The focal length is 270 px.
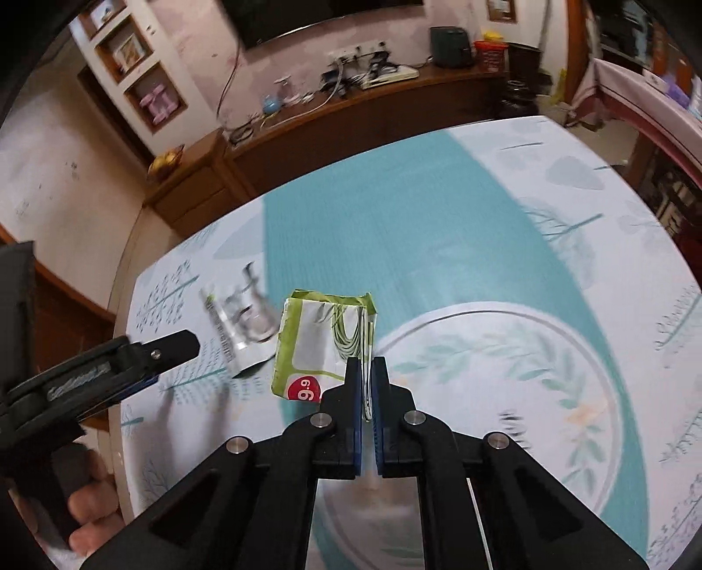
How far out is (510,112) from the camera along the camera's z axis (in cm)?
130.8

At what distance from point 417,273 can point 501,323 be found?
7.5 centimetres

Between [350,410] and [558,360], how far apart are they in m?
0.158

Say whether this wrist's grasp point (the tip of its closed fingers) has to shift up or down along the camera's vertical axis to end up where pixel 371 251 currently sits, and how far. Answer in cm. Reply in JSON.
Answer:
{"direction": "up", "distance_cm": 7.5}

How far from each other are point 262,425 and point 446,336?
0.483 feet

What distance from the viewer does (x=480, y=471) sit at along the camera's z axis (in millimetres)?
62

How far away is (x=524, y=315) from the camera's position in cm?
17.4

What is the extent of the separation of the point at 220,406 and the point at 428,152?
0.338 m

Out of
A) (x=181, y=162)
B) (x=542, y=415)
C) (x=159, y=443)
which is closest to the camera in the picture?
(x=542, y=415)

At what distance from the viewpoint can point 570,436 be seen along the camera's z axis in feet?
0.409

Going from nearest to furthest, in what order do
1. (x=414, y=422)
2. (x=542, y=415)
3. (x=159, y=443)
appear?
(x=414, y=422)
(x=542, y=415)
(x=159, y=443)

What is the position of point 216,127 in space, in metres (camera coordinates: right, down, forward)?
(-0.980, -1.155, 1.387)

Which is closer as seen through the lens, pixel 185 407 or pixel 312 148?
pixel 185 407

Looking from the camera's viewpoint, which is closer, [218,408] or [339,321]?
[339,321]

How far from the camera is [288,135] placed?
132.5 cm

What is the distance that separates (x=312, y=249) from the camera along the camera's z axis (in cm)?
24.1

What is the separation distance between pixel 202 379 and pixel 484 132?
43.2 cm

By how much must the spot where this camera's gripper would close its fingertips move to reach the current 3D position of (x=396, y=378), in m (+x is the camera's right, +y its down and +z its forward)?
(0.023, 0.017, 0.044)

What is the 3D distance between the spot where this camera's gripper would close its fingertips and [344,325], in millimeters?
28

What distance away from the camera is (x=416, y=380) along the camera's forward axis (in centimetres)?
17.0

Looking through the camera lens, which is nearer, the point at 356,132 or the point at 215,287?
the point at 215,287

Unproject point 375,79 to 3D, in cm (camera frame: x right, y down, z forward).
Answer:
(9.4, -134.7, 128.0)

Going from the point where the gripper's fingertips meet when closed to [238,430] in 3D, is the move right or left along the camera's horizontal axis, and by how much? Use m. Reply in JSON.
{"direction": "left", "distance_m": 0.095}

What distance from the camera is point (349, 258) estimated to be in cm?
22.9

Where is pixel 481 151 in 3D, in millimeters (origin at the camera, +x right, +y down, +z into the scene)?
(145, -174, 268)

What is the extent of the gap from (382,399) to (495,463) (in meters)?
0.047

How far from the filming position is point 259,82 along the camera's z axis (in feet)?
4.372
